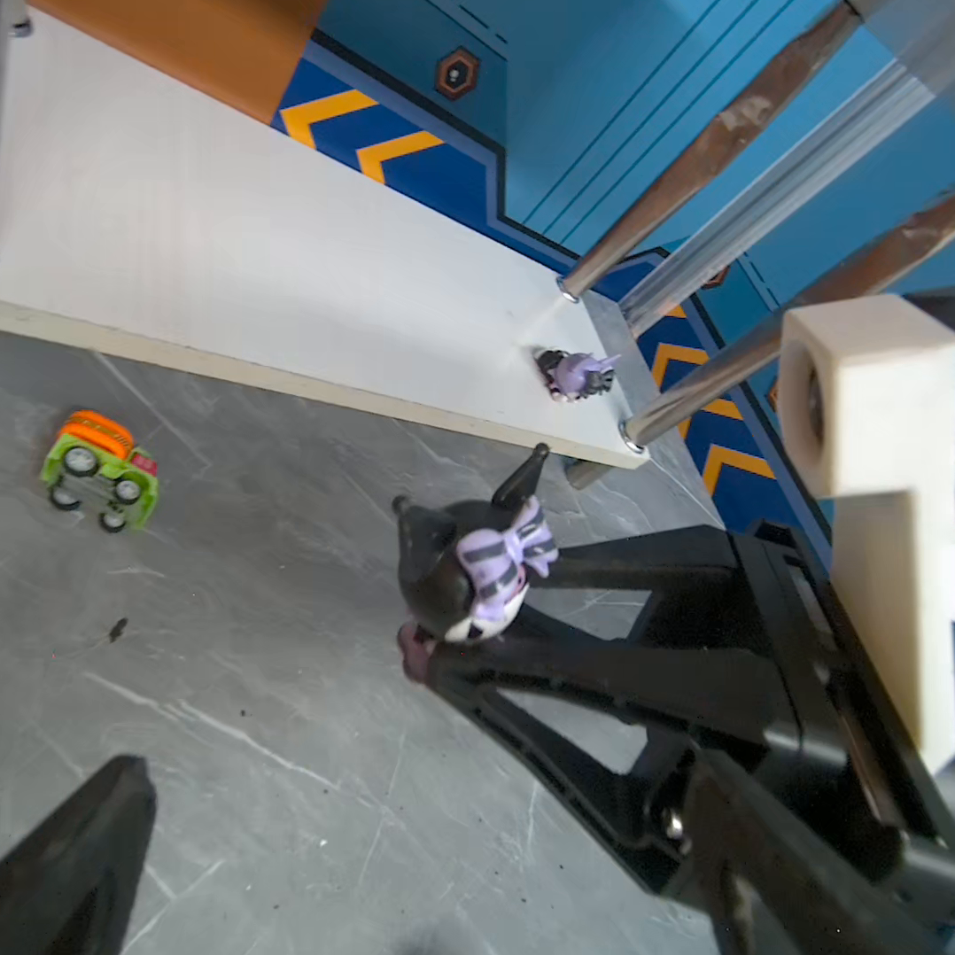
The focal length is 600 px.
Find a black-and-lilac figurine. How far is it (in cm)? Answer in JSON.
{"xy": [578, 375], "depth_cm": 43.6}
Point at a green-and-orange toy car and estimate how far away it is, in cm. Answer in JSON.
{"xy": [100, 470], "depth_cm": 26.1}
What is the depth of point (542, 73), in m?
0.58
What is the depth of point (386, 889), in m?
0.27
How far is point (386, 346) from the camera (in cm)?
36.3
